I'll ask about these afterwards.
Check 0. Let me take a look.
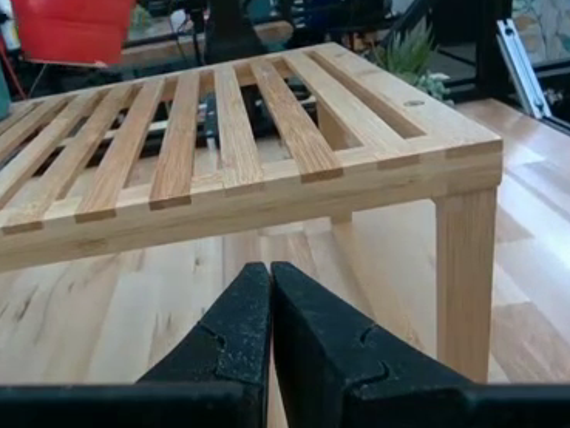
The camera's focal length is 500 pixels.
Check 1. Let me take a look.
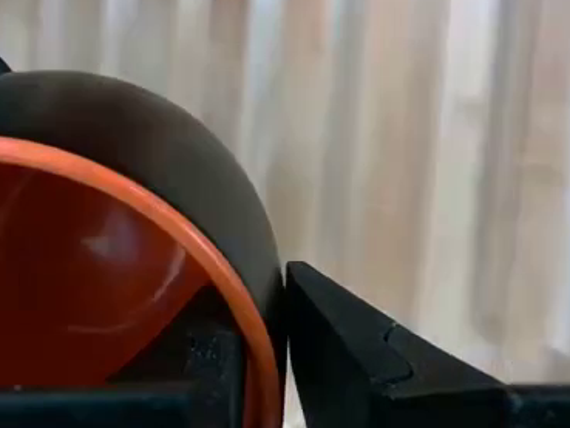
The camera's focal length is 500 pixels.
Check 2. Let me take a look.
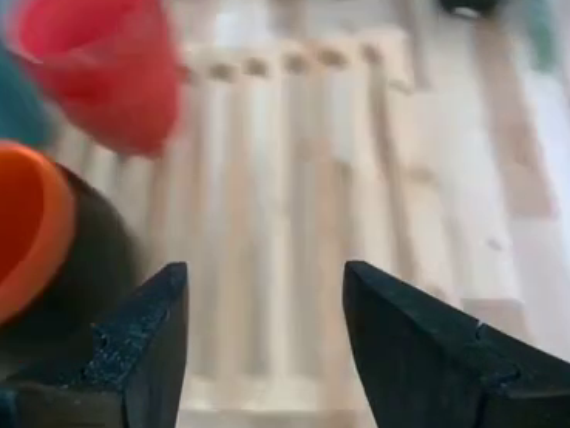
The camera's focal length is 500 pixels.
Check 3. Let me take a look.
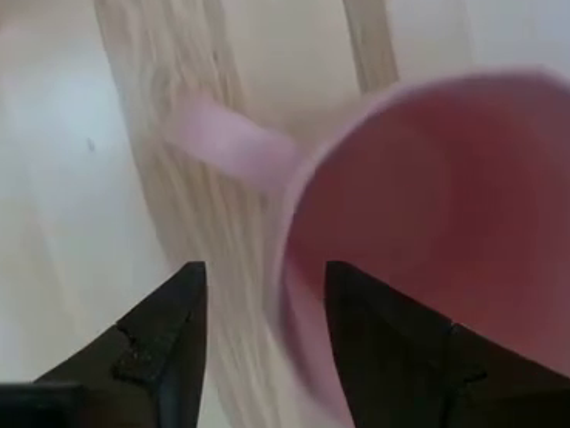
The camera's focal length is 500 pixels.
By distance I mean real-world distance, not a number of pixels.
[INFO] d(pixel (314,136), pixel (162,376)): 15.0cm
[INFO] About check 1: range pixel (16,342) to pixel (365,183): 13.1cm
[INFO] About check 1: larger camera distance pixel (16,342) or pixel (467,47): pixel (467,47)
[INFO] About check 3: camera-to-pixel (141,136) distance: 18.8cm
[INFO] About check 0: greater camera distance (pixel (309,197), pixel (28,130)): pixel (28,130)
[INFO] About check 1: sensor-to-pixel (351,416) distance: 7.1cm
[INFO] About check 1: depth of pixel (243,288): 6.7cm
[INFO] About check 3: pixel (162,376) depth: 6.1cm
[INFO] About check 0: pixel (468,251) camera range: 22.0cm
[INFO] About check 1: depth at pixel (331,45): 19.7cm
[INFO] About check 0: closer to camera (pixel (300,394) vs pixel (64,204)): pixel (300,394)
